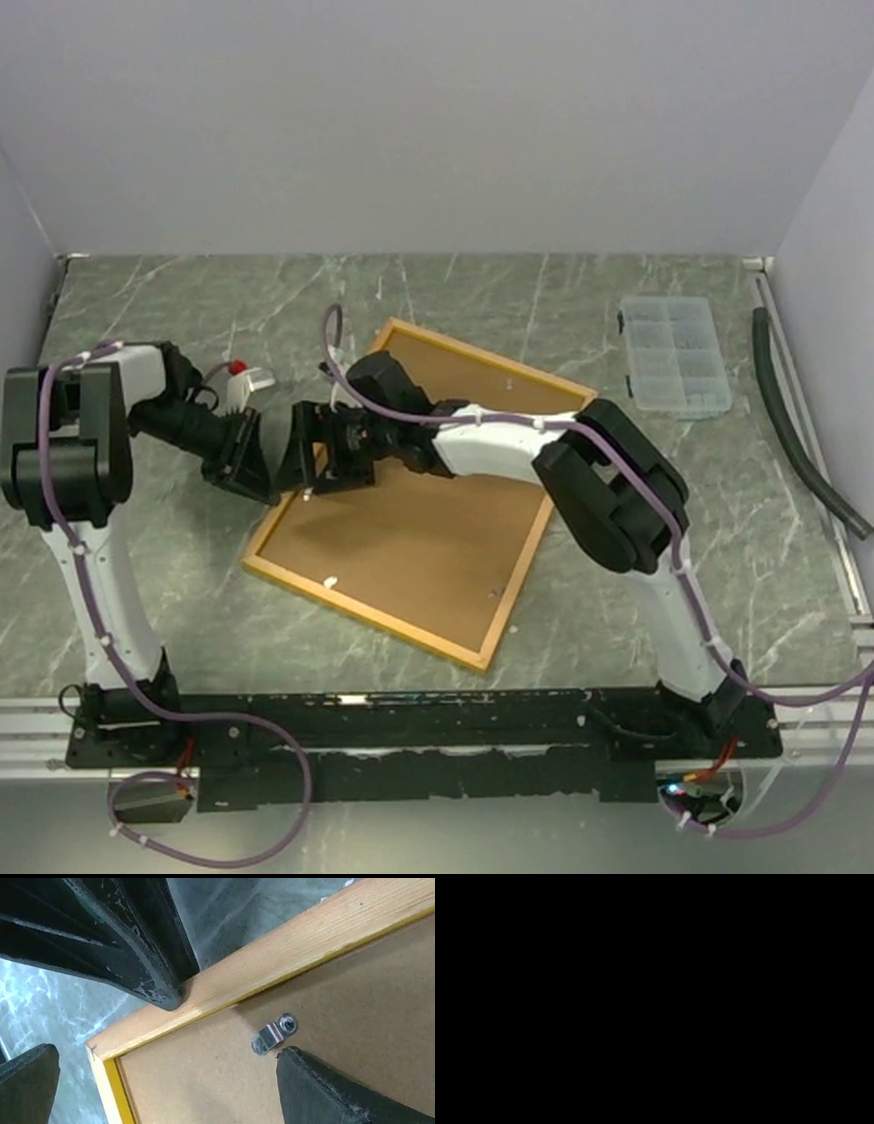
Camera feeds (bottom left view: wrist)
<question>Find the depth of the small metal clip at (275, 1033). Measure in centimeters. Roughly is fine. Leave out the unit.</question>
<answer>16</answer>
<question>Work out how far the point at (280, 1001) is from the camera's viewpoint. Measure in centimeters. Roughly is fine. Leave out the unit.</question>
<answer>16</answer>
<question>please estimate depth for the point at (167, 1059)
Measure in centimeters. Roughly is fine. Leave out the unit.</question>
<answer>21</answer>
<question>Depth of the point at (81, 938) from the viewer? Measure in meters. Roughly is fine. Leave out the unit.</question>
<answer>0.15</answer>
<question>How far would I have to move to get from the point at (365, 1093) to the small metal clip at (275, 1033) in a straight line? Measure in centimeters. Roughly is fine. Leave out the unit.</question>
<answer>6</answer>
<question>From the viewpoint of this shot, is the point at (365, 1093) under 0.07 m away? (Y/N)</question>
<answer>N</answer>
